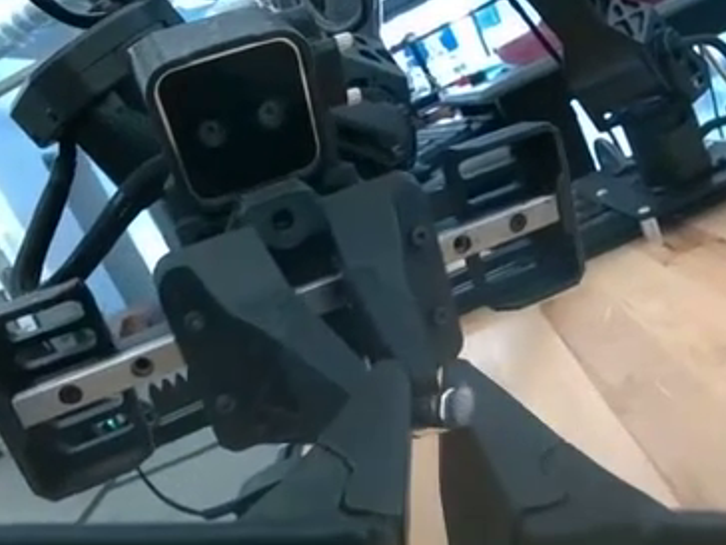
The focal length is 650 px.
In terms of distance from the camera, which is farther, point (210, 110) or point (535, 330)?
point (535, 330)

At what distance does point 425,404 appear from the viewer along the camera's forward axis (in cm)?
9.7

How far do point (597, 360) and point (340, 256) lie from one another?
27.5cm

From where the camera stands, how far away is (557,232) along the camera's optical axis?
8.31 inches

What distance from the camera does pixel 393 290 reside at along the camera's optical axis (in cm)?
15.1

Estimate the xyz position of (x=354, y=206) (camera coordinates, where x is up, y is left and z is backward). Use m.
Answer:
(0.017, 0.002, -0.173)

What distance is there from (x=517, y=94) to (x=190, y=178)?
2.370 feet

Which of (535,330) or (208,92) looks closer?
(208,92)

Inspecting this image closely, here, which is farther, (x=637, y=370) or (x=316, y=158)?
(x=637, y=370)

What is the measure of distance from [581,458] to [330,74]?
0.565 feet

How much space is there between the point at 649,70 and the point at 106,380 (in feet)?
1.513

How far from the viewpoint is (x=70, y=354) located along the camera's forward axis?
18.3 centimetres

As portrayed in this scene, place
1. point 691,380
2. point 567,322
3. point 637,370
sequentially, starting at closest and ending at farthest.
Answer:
1. point 691,380
2. point 637,370
3. point 567,322

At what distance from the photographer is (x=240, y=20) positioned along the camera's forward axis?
0.643 ft

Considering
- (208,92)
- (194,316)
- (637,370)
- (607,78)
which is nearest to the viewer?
(194,316)

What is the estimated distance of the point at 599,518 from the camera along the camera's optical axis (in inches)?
2.33

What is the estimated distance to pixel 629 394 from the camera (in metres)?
0.343

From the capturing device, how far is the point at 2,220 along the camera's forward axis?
184.13 inches

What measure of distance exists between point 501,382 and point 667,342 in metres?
0.102

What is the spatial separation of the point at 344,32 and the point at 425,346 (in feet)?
0.727

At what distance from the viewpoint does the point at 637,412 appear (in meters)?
0.325

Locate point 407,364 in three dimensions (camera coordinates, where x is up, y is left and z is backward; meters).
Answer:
(-0.018, -0.009, -0.130)

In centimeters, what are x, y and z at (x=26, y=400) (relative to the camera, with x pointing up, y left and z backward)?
(-3.5, 9.2, -17.4)
